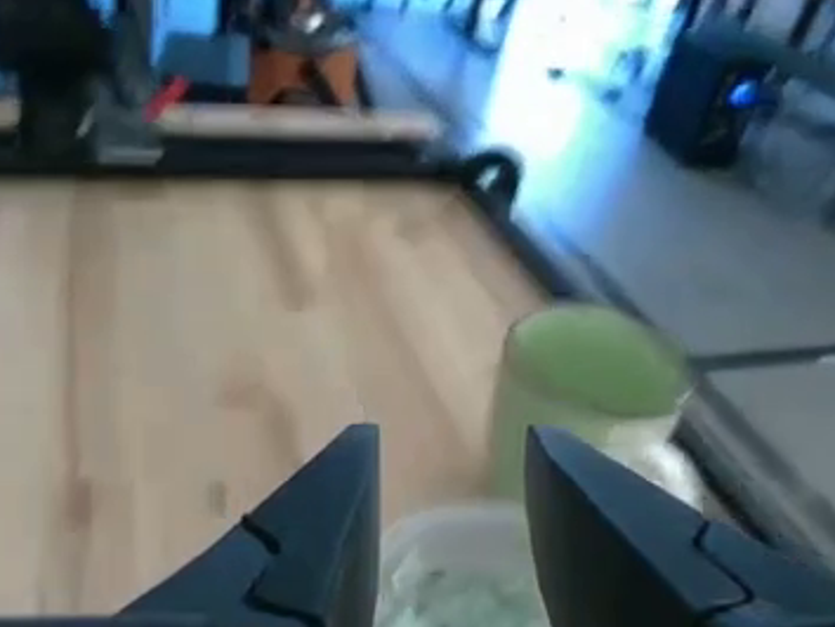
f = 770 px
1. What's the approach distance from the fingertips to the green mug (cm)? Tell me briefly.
25.6 centimeters.
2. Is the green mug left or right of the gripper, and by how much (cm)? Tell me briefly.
My estimate is 8.7 centimeters right.
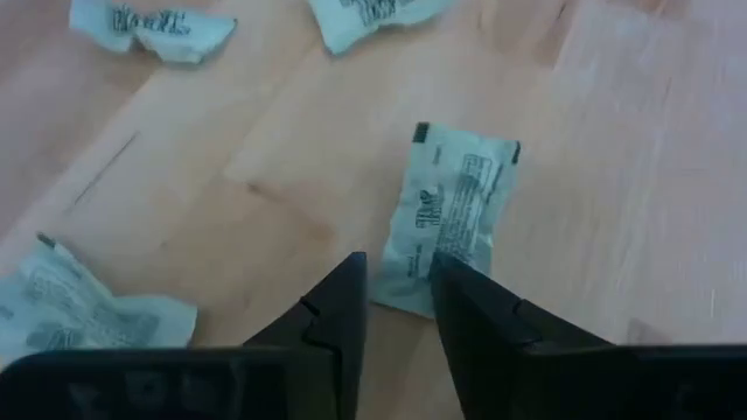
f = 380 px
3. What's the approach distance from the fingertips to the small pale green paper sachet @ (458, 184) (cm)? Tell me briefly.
1.3 centimeters.
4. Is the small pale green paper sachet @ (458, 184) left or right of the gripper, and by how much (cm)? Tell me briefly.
My estimate is 1.5 centimeters right.
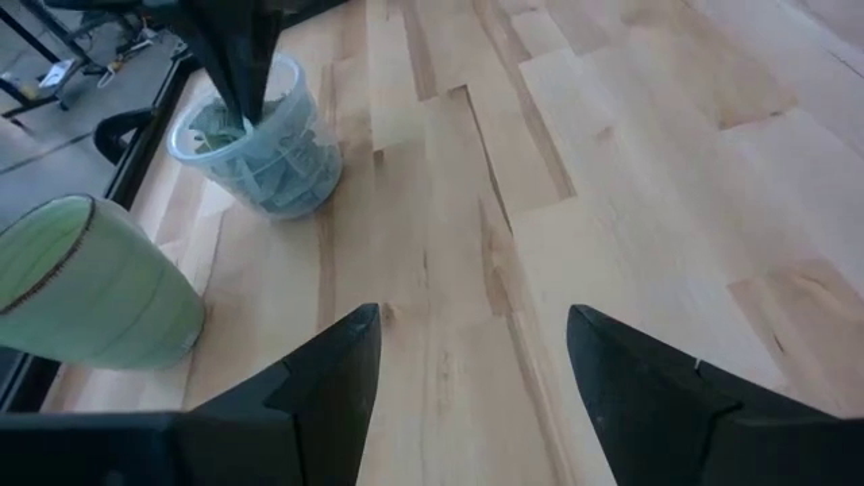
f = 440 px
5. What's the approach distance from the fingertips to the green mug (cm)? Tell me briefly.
11.2 centimeters.
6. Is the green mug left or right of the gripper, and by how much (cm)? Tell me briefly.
My estimate is 19.2 centimeters left.
